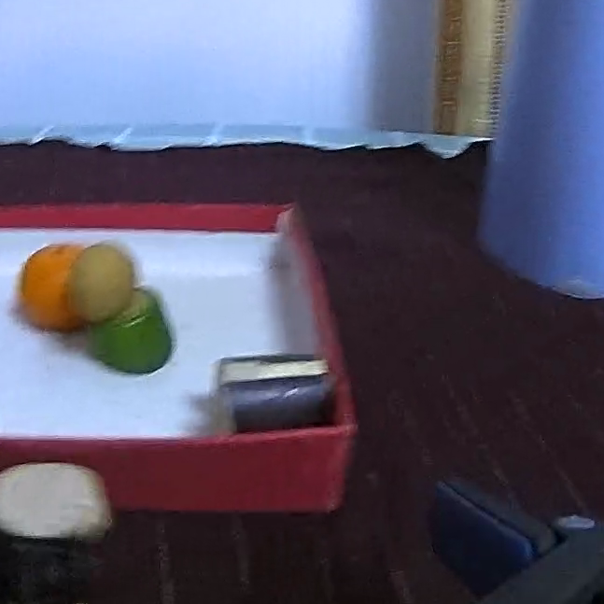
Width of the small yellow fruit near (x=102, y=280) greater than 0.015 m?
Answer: yes
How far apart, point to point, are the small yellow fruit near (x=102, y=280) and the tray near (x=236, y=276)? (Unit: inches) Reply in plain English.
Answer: The small yellow fruit near (x=102, y=280) and the tray near (x=236, y=276) are 4.6 in apart.
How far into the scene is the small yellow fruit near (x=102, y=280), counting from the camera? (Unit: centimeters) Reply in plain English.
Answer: The camera sees the small yellow fruit near (x=102, y=280) at a depth of 26.0 cm.
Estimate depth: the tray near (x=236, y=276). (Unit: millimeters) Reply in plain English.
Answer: In this image, the depth of the tray near (x=236, y=276) is roughly 361 mm.
